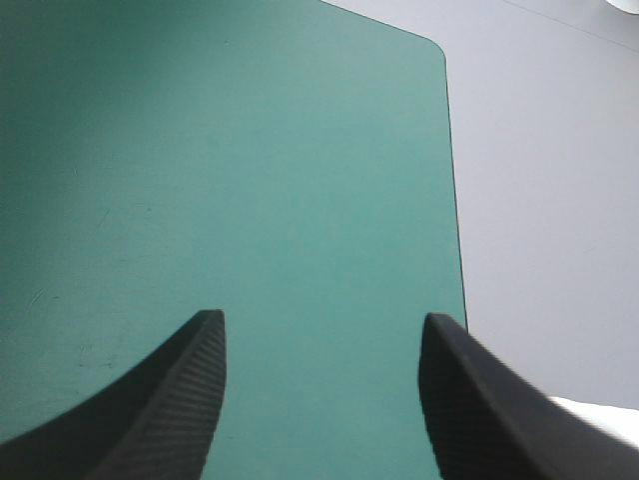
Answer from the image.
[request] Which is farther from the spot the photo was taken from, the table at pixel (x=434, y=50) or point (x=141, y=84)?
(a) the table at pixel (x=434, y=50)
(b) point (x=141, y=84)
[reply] a
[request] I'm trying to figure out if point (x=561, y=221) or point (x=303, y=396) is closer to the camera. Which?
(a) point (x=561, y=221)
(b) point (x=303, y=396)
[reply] b
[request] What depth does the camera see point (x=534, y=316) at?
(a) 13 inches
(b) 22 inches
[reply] b
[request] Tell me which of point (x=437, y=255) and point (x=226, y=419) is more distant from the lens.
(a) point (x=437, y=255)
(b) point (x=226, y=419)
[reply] a
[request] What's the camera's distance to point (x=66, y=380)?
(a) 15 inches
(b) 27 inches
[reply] a
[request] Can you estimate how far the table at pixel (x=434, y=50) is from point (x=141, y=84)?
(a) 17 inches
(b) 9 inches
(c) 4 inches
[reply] a
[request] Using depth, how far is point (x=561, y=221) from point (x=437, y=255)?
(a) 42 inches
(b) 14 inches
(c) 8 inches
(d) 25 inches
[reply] c
